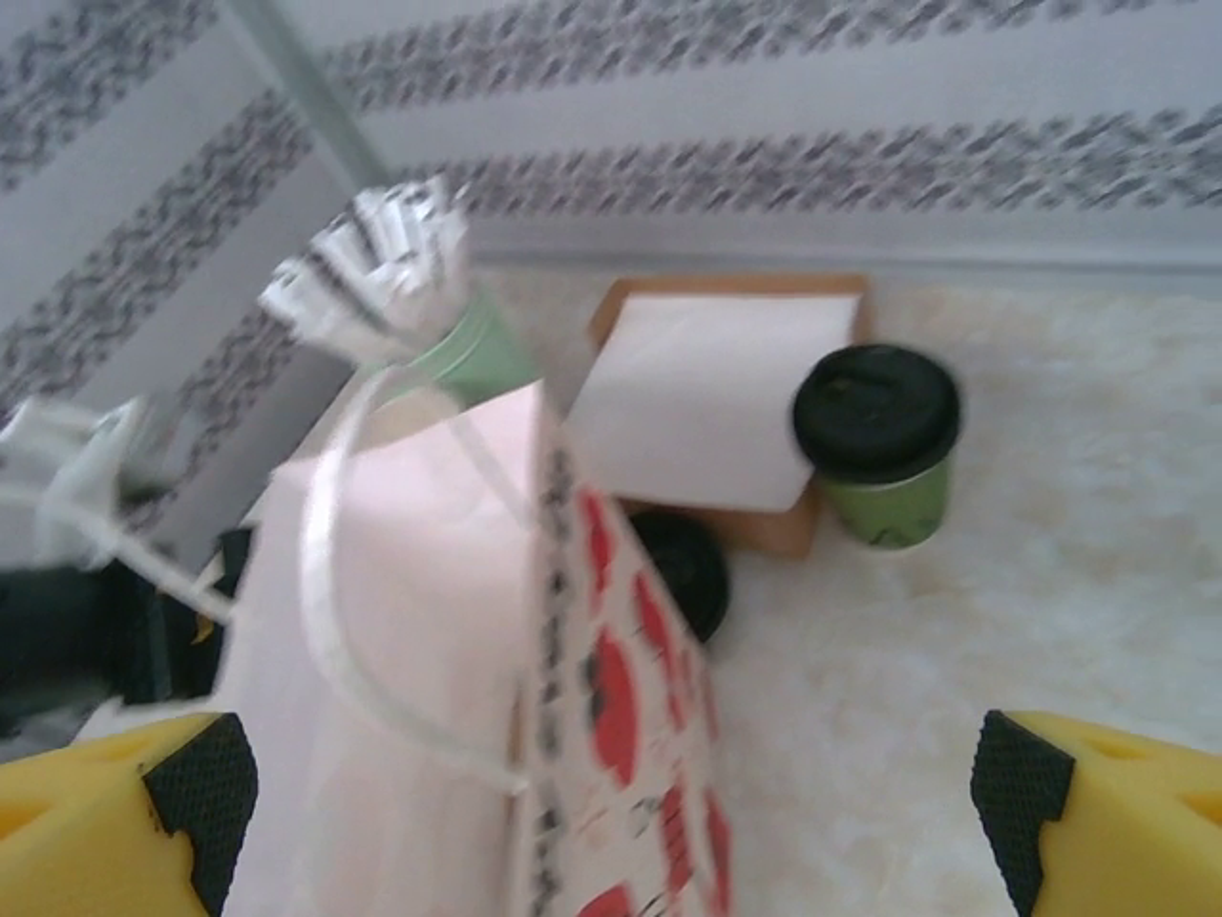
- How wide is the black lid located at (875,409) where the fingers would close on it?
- The width across the black lid located at (875,409) works out to 81 millimeters.
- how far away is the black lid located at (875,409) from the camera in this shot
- In this image, the depth of the black lid located at (875,409) is roughly 381 millimeters.
